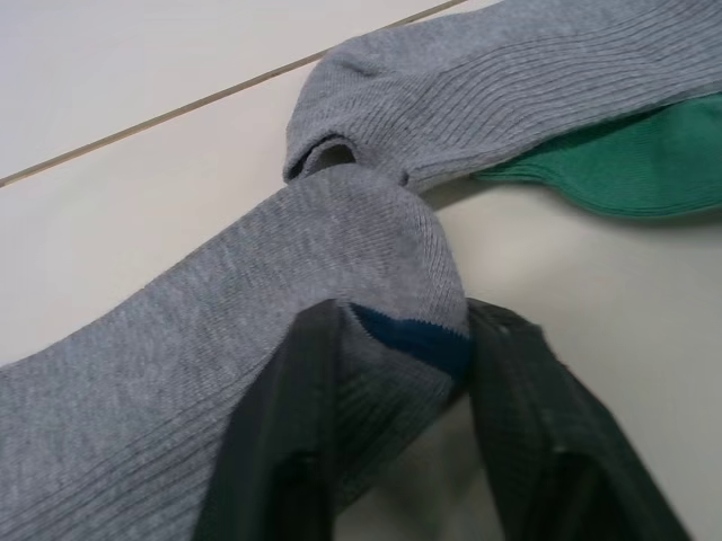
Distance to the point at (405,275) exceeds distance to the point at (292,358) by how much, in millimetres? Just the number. 26
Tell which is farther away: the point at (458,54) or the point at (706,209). point at (458,54)
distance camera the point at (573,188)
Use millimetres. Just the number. 111
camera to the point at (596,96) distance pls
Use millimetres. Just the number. 115
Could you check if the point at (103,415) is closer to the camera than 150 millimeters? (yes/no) Yes
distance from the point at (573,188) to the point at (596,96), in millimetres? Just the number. 27
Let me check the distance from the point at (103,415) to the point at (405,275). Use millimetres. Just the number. 71
